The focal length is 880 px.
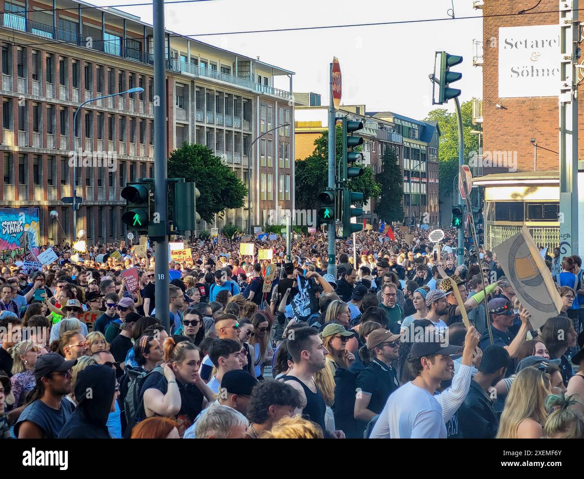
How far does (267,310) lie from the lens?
11.2m

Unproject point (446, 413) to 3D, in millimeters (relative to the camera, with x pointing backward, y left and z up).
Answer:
(-5930, -1037, -1162)

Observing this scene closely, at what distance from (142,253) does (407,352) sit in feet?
63.8

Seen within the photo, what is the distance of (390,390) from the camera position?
22.9ft

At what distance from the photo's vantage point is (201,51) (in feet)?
236

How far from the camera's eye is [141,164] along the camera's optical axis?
6366cm

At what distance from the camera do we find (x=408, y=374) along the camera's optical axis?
637cm

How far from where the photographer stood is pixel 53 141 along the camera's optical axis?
174 feet

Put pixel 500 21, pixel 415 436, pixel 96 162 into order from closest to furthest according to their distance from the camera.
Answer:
pixel 415 436 < pixel 500 21 < pixel 96 162

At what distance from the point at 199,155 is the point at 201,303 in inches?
2086

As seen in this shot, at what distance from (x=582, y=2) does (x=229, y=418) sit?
40408 mm

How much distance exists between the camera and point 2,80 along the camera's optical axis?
48.1 meters

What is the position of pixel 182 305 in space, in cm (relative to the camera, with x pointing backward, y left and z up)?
(-1159, 143, -86)

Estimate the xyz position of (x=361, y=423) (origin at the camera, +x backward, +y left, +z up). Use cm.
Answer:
(-681, -54, -141)

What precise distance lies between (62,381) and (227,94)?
71067 millimetres

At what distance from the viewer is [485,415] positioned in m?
6.28

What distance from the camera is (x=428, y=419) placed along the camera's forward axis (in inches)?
208

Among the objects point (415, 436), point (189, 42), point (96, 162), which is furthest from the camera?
point (189, 42)

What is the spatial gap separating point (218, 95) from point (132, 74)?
1418 cm

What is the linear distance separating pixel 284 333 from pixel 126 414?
250 cm

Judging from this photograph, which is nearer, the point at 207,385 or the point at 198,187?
the point at 207,385

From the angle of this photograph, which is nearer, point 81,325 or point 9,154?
point 81,325

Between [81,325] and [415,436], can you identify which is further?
[81,325]
